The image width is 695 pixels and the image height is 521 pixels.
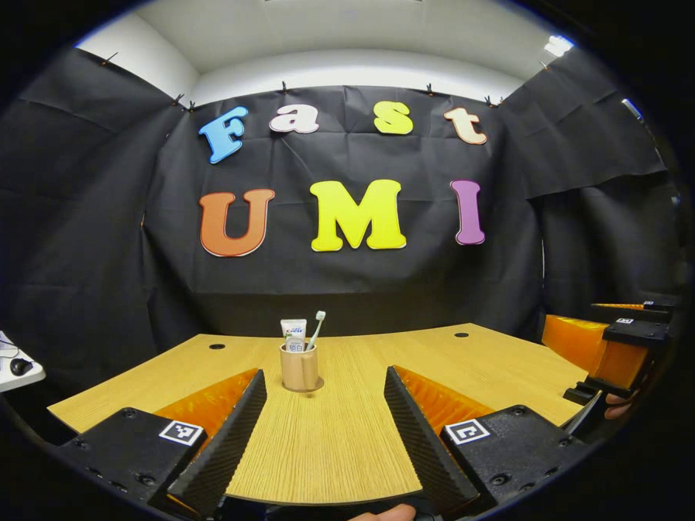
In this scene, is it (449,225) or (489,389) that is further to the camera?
(449,225)

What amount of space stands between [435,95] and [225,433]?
4.839 feet

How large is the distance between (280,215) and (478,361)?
81.3 centimetres

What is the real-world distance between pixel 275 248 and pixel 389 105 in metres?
0.933

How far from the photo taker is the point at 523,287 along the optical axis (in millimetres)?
860

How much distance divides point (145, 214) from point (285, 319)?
2.446 ft

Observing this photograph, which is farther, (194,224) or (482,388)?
(194,224)

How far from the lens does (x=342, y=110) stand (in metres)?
0.941

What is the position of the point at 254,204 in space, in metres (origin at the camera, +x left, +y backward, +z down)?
(0.336, -0.840, -0.235)

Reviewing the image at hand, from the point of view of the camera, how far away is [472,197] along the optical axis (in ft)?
2.879

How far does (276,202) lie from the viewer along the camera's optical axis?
33.52 inches

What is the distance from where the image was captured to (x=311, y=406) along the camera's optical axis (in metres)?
0.366

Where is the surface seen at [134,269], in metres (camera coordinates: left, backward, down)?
(0.788, -0.669, 0.026)

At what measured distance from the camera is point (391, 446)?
24.8 centimetres

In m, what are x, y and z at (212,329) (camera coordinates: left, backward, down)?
(0.487, -0.772, 0.283)

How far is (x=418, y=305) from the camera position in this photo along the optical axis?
865 mm

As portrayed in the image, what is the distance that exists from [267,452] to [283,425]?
76 mm

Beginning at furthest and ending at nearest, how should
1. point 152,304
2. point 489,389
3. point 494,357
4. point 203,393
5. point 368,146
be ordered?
point 368,146 > point 152,304 > point 494,357 > point 489,389 > point 203,393

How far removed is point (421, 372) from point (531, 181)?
1.026m

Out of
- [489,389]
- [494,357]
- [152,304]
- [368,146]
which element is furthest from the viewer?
[368,146]

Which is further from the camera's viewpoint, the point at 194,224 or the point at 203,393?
the point at 194,224

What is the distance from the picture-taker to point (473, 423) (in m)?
0.068

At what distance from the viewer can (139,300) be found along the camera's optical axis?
669 millimetres
